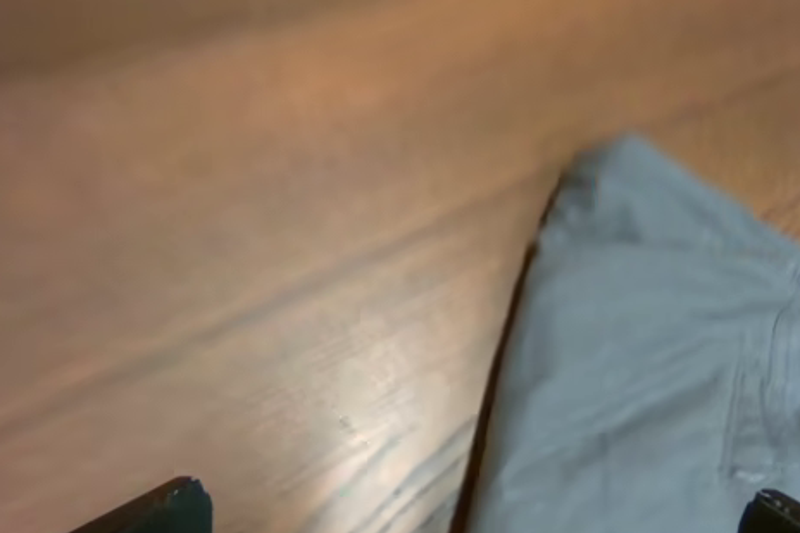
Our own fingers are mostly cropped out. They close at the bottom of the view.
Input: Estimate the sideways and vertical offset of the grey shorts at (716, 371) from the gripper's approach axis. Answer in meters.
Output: 0.134 m to the right / 0.097 m down
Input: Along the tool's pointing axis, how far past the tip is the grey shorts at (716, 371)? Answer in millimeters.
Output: 198 mm
